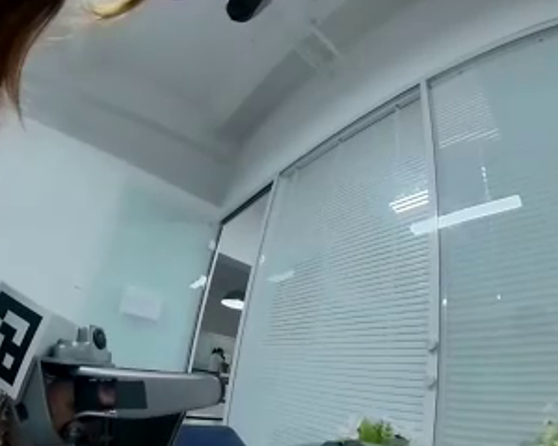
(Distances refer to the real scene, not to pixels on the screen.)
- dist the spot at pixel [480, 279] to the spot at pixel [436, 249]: 0.174 meters
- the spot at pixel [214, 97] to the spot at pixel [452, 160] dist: 2.513 meters
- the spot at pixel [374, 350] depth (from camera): 0.758 meters
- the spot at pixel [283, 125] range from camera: 2.389 meters
